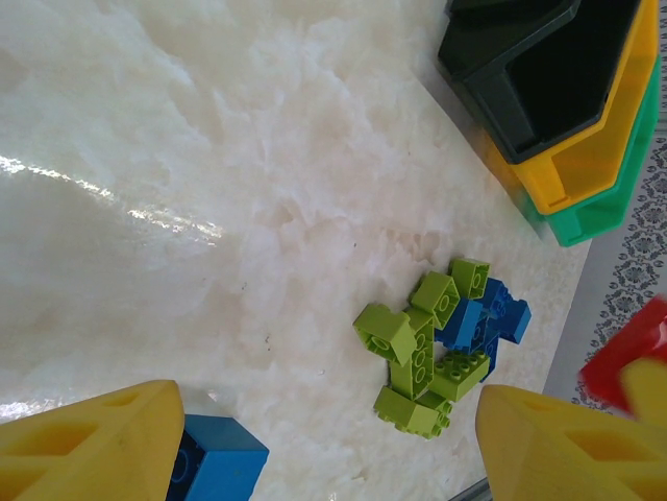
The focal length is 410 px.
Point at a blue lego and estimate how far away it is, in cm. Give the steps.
Pixel: (456, 334)
Edges: (450, 347), (466, 299)
Size in pixels = sqrt((466 - 450)^2 + (347 - 299)^2) = 51 px
Real size ≈ 4.1 cm
Depth = focal length * real size / size in pixels = 410 * 4.1 / 51 = 33.0 cm
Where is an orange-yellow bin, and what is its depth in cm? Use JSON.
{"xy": [579, 167], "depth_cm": 40.3}
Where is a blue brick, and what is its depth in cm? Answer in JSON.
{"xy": [513, 326], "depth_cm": 43.5}
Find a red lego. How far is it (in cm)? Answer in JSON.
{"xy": [642, 338], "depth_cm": 20.2}
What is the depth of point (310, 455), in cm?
27.4
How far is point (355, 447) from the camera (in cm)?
31.4
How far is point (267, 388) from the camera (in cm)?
22.9
